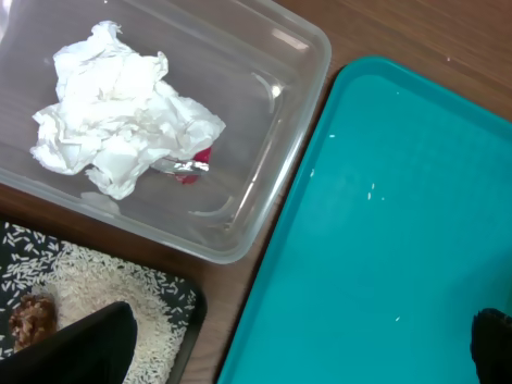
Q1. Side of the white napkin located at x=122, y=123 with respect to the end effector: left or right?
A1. Left

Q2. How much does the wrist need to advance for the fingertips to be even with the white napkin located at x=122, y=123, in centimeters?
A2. Approx. 19.8 centimeters

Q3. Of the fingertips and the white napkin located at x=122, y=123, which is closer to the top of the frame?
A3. The white napkin located at x=122, y=123

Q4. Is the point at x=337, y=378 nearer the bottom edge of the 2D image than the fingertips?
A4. Yes

